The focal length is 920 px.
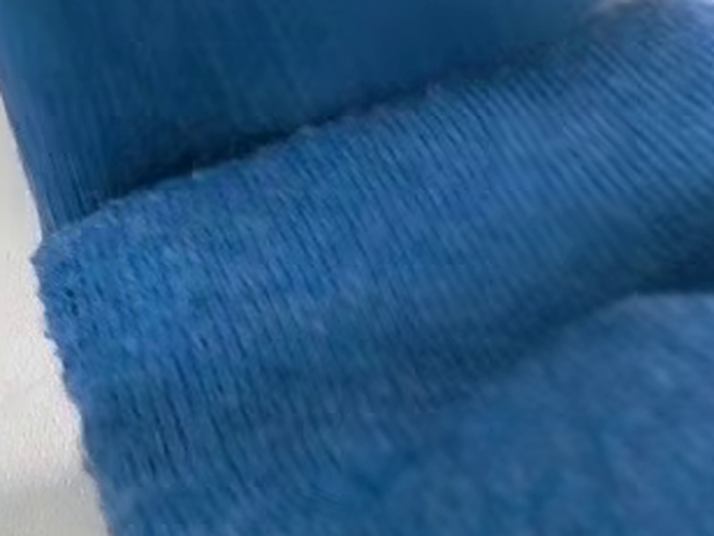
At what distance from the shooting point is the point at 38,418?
0.358ft

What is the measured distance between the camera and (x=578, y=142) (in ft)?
0.247

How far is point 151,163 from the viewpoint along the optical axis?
0.266ft

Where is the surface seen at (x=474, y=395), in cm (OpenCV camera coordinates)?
(0.8, 0.9, 6.5)

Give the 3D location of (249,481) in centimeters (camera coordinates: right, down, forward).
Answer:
(-0.7, 1.5, 6.2)

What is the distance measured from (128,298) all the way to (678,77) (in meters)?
0.047

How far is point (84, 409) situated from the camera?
68 millimetres

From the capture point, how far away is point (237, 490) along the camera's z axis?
6.2cm

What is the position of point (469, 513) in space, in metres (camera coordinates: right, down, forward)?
(0.007, 0.016, 0.058)

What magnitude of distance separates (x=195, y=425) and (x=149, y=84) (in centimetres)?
3.0

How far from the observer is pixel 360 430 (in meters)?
0.065

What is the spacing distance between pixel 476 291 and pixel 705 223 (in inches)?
0.74

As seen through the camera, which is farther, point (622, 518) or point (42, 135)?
point (42, 135)

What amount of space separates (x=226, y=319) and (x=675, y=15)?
4.6 centimetres

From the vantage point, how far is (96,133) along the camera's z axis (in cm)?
8.0

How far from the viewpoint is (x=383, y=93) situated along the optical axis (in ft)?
0.274

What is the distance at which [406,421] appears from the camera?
0.065 meters

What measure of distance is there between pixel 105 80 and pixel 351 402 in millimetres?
34
